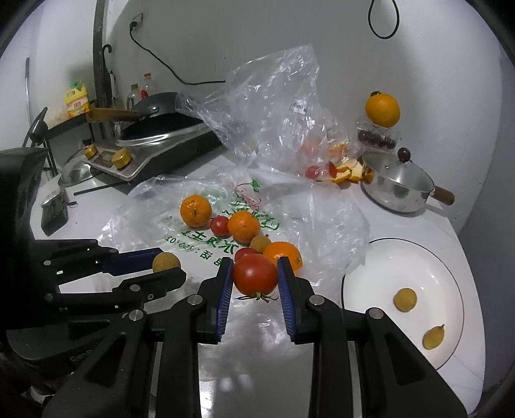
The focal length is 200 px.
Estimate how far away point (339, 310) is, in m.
0.07
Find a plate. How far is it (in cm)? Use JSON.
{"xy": [369, 280], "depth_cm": 19.1}
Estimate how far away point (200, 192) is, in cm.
31.8
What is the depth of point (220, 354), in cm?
14.1
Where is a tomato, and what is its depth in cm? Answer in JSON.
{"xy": [254, 274], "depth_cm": 10.7}
